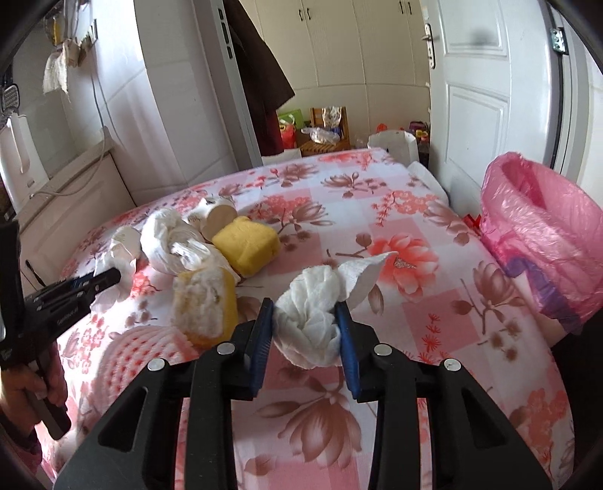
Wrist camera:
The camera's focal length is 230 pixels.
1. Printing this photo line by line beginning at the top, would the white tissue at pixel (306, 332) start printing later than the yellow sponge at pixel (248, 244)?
yes
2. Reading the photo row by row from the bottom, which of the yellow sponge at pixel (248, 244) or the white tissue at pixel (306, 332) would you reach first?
the white tissue
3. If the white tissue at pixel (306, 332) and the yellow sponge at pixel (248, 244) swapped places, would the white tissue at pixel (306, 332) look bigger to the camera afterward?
no
